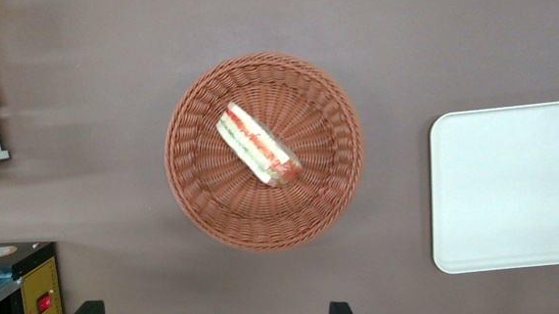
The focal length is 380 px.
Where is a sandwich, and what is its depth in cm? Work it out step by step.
Location: (257, 145)
Opposite edges: (243, 161), (269, 133)
Span in pixels = √((269 - 243)² + (161 - 133)²) = 38 px
Physical span ≈ 5.1 cm
Distance = focal length · physical span / span in pixels = 380 · 5.1 / 38 = 51.0 cm
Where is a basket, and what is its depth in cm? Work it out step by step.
Location: (197, 181)
Opposite edges: (194, 222), (334, 82)
Span in pixels = √((334 - 194)² + (222 - 82)²) = 198 px
Physical span ≈ 29.3 cm
Distance = focal length · physical span / span in pixels = 380 · 29.3 / 198 = 56.2 cm
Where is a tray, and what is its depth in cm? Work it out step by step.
Location: (500, 191)
Opposite edges: (493, 108), (497, 269)
Span in pixels = √((497 - 493)² + (269 - 108)²) = 161 px
Physical span ≈ 26.7 cm
Distance = focal length · physical span / span in pixels = 380 · 26.7 / 161 = 63.0 cm
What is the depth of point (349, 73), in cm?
59.3
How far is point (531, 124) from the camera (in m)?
0.60
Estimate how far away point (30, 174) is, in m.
0.63
